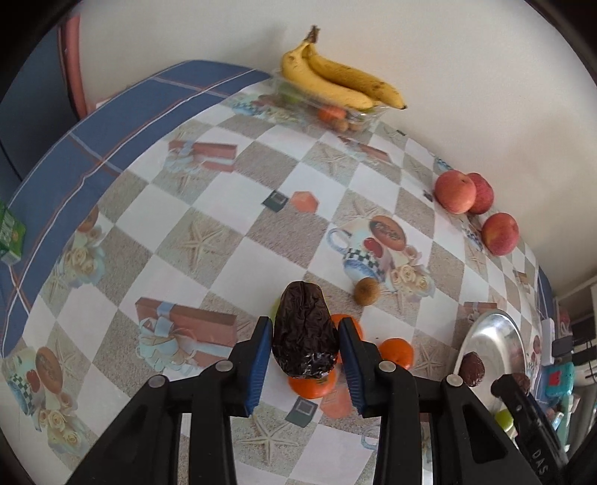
More than 120 mm between the camera and the spot at pixel column 231, row 164? (Y/N) Y
Which one is more in the foreground, the spot at pixel column 259, row 373 or the spot at pixel column 157, row 184? the spot at pixel column 259, row 373
If I drew a straight line from the spot at pixel column 210, row 182 to the spot at pixel column 231, row 164, how long would it be? The distance is about 35 mm.
